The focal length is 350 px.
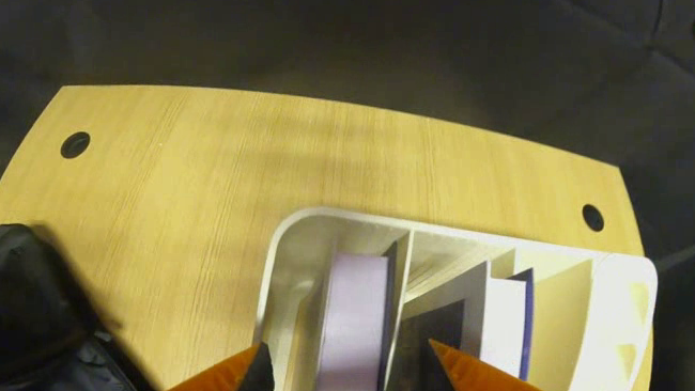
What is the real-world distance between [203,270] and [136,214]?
0.119 m

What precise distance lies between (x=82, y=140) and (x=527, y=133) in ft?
2.149

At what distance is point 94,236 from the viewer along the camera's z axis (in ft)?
1.076

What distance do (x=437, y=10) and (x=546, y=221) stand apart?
347 millimetres

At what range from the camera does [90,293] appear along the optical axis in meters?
0.293

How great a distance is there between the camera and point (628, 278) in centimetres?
20.5

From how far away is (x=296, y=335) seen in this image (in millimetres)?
311

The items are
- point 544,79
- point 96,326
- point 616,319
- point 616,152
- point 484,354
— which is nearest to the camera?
point 484,354

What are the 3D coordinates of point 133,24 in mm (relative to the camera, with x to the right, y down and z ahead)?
(-264, -250, 318)

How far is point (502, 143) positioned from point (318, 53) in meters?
0.308

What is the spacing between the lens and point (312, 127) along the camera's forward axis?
0.451 meters

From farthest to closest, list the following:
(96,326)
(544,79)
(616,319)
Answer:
(544,79)
(96,326)
(616,319)

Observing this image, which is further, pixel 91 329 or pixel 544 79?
pixel 544 79

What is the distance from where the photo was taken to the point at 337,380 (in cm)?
12.9

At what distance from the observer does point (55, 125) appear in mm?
404

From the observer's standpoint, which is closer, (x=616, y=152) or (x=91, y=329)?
(x=91, y=329)

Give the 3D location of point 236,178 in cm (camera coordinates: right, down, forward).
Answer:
(-13.2, -2.3, 39.9)

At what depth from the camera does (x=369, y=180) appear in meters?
0.420

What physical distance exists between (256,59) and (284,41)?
0.059 m

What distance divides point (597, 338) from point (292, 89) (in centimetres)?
47.1

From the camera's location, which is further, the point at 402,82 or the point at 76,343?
the point at 402,82

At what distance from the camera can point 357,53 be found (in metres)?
0.355

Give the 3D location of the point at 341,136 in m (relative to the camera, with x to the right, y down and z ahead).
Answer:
(-0.007, -0.089, 0.449)
